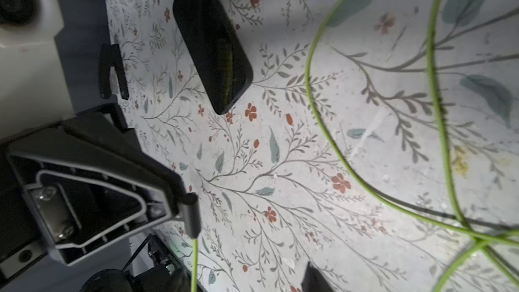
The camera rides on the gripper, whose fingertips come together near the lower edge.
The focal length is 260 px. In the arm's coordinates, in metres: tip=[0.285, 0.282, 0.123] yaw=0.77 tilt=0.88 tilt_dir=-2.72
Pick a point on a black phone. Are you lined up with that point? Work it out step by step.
Black phone: pixel (205, 25)
Going straight down, the gripper lands at: (379, 198)
Offset right in the picture ≈ -0.184 m
Offset up in the picture ≈ 0.122 m
Picture right, in the arm's axes = (cos(yaw), sin(yaw)) = (cos(0.77), sin(0.77)) = (0.718, 0.696)
Picture up, in the arm's axes = (-sin(yaw), cos(yaw)) = (-0.696, 0.718)
Move = offset right * picture right + offset up * picture up = -0.184 * (0.718, 0.696) + 0.122 * (-0.696, 0.718) = (-0.217, -0.040) m
Target = tip + move = (0.285, 0.282) + (-0.217, -0.040) = (0.068, 0.242) m
Length of the move = sqrt((-0.217)^2 + (-0.040)^2) = 0.221 m
Lined up (within 0.02 m)? 0.221 >= 0.02, so no
